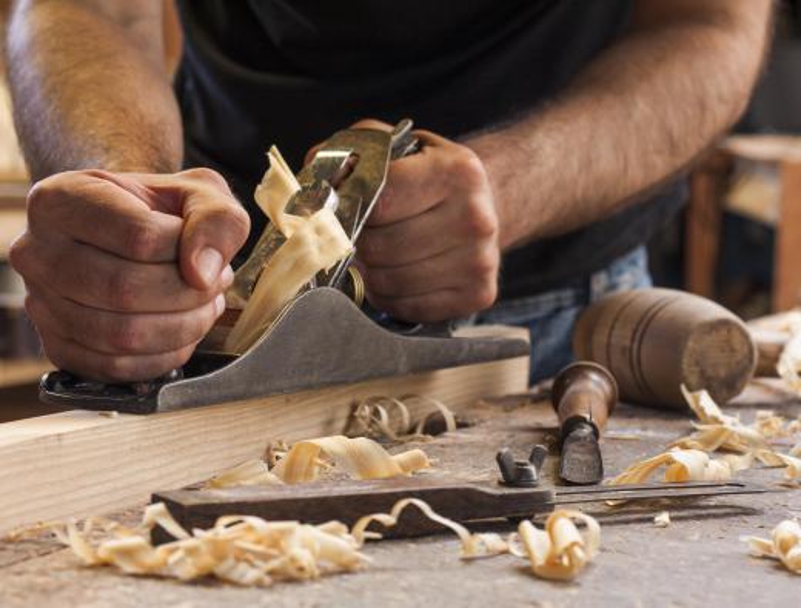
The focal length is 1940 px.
How much length does the dark metal tool at pixel (412,487) have in inches?
9.3
